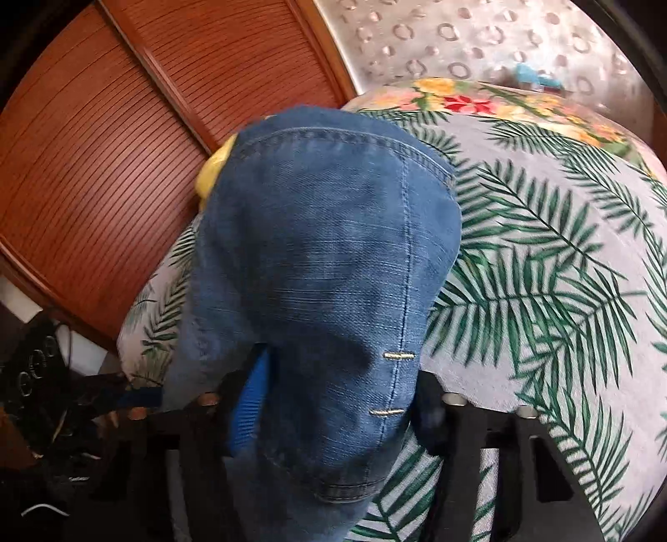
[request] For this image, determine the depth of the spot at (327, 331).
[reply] ~84 mm
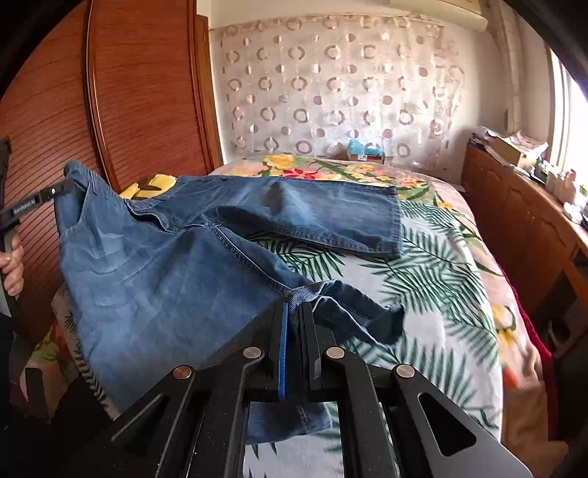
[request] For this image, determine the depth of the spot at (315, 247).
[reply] ~293 mm
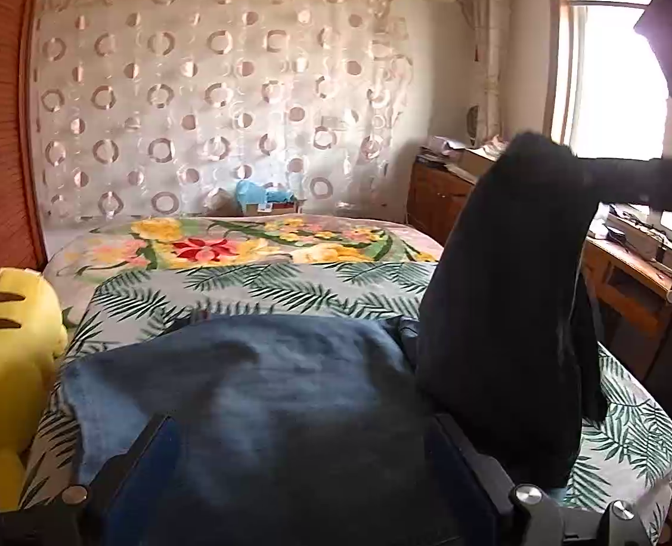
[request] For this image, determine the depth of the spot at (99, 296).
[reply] ~364 mm
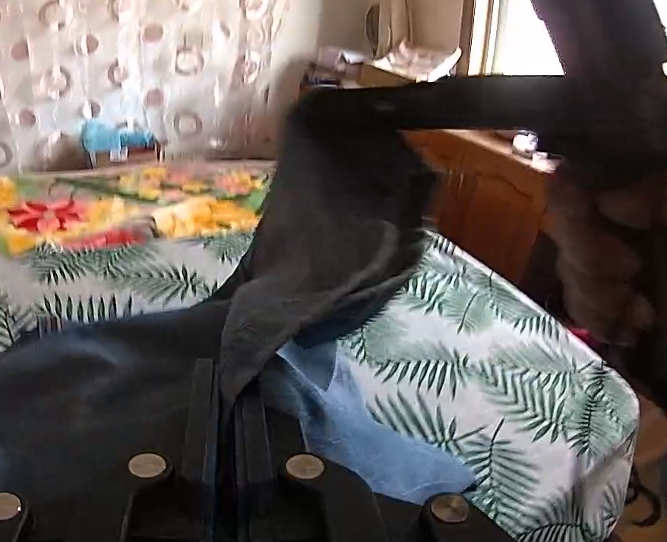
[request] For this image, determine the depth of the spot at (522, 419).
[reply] ~367 mm
